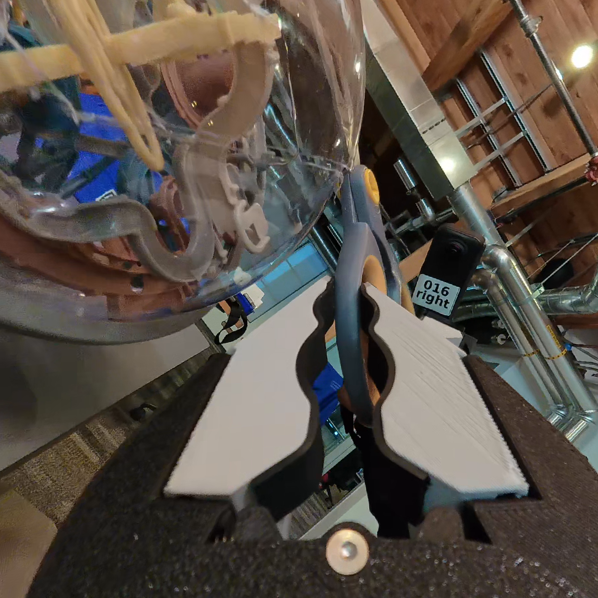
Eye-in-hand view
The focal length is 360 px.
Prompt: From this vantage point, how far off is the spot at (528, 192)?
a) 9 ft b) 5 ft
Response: a

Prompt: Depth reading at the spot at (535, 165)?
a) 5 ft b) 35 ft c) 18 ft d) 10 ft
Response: d

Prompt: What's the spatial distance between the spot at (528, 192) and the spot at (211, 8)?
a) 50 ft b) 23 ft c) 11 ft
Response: c

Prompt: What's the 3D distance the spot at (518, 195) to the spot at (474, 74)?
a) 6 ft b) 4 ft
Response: b

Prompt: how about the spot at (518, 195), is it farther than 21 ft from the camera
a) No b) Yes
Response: a

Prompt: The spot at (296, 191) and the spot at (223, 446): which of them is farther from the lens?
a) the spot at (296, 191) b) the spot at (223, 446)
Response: a

